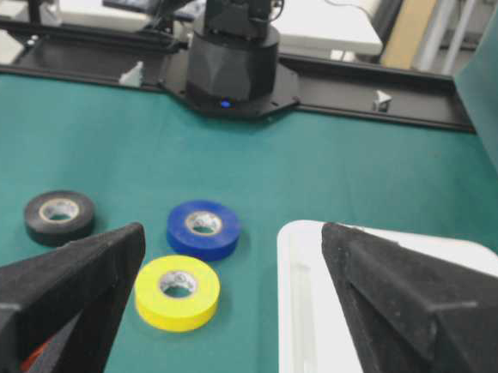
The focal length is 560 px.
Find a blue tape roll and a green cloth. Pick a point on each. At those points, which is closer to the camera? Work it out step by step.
Blue tape roll: pixel (203, 229), depth ≈ 56.0 cm
Green cloth: pixel (130, 149), depth ≈ 65.3 cm
Comparison: 56.0 < 65.3
Closer: blue tape roll
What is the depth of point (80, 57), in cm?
82.3
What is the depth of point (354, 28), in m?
1.282
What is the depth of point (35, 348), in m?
0.092
